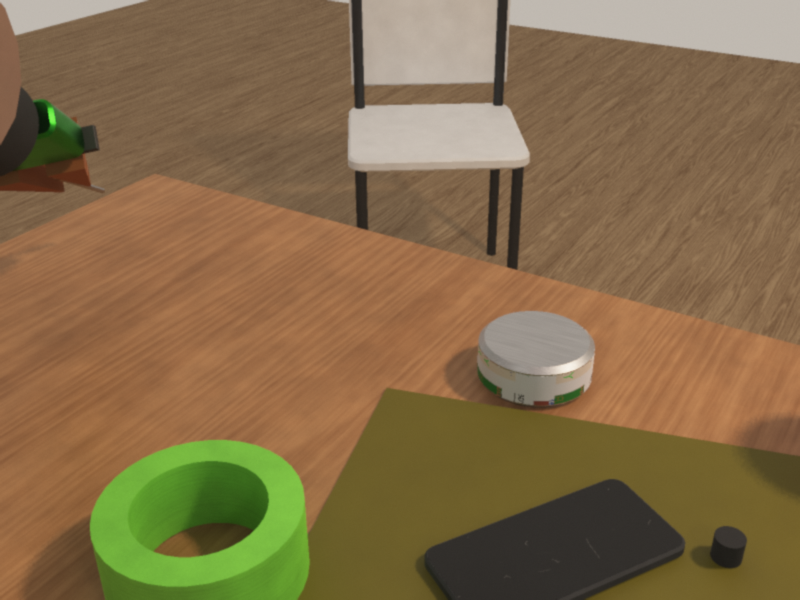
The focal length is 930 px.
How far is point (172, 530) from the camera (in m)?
0.55
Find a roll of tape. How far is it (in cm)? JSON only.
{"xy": [197, 499], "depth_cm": 55.4}
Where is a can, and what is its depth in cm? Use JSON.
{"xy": [535, 359], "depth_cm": 65.8}
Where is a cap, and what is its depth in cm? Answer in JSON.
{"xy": [728, 547], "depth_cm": 52.3}
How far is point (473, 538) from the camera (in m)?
0.54
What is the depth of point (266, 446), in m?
0.63
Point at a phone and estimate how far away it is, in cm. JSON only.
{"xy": [557, 548], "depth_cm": 53.3}
